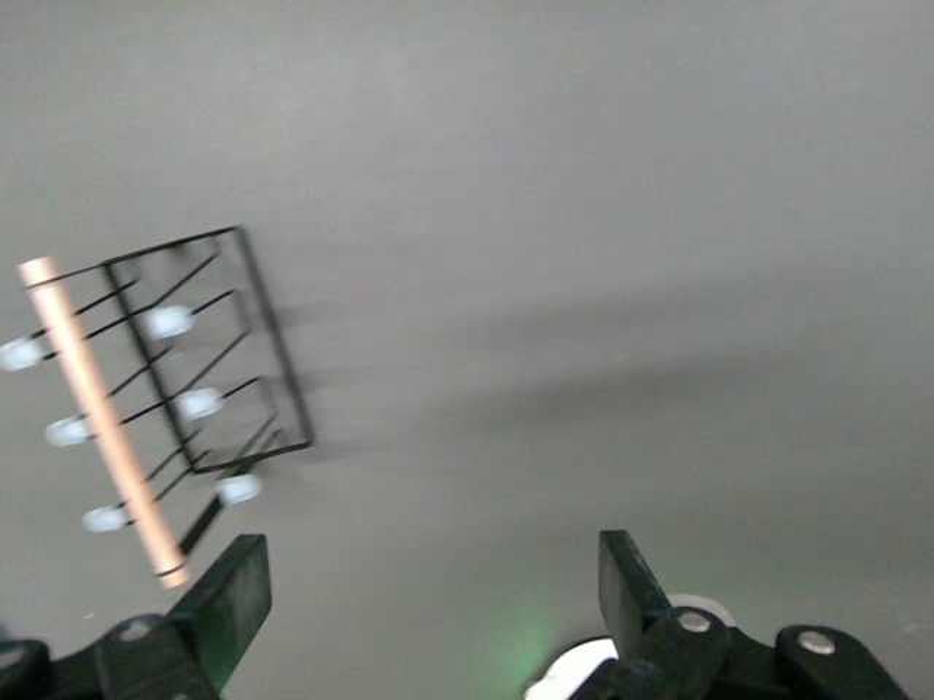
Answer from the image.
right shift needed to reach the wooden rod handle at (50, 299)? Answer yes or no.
No.

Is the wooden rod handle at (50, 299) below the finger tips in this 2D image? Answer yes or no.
No.

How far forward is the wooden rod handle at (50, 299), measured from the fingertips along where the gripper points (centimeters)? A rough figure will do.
20 centimeters.

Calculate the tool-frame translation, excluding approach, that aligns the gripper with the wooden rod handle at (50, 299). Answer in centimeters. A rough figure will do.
Left: 26 centimeters, up: 8 centimeters.

